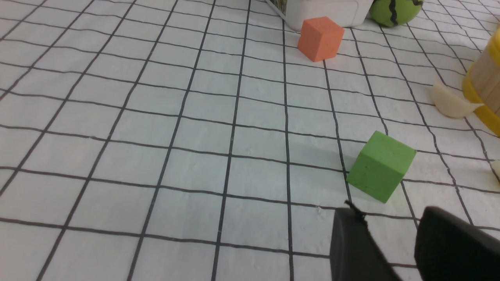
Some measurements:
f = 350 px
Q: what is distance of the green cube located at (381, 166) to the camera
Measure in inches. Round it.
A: 10 inches
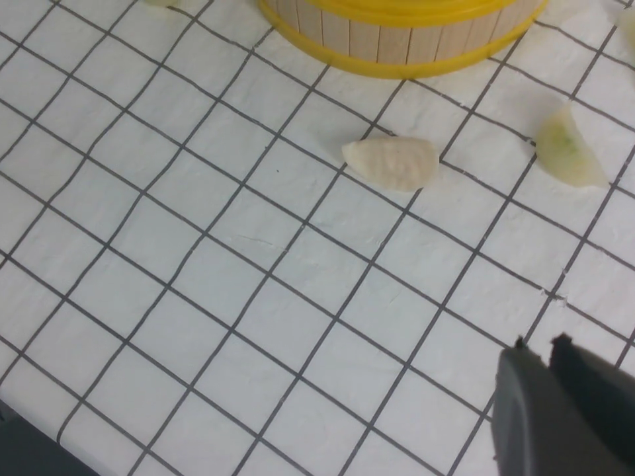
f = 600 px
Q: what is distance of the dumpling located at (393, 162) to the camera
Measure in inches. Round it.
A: 14 inches
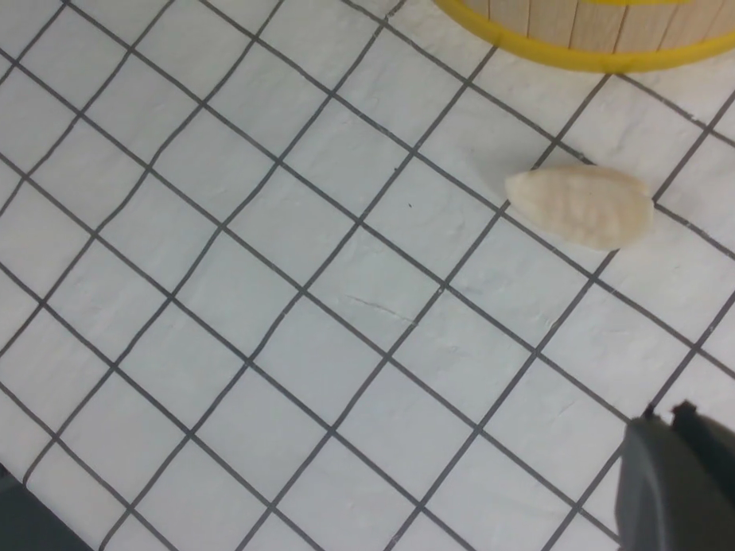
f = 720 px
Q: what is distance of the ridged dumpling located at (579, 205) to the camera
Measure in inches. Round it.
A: 12 inches
